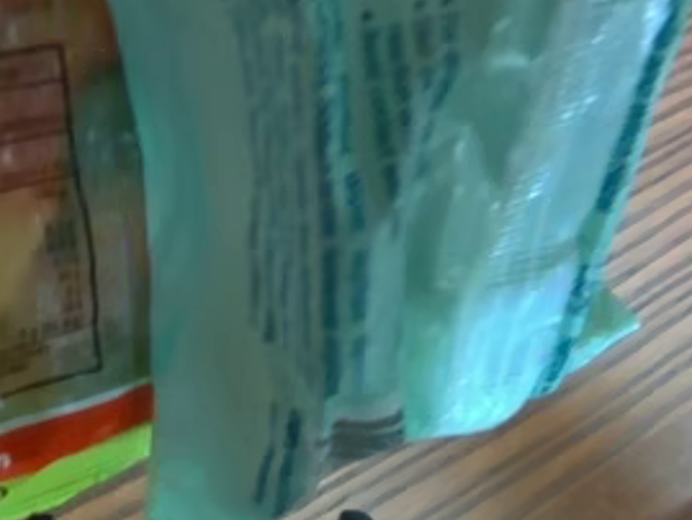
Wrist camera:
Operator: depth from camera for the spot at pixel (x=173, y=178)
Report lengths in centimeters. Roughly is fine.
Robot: ~8 cm
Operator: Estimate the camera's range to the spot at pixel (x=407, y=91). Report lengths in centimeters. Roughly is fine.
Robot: ~6 cm
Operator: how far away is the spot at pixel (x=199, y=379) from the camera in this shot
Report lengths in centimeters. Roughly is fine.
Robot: ~9 cm
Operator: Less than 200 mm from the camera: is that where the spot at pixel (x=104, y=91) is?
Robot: yep
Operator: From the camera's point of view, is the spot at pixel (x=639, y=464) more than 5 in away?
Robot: yep
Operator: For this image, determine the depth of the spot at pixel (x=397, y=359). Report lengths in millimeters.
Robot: ~76 mm
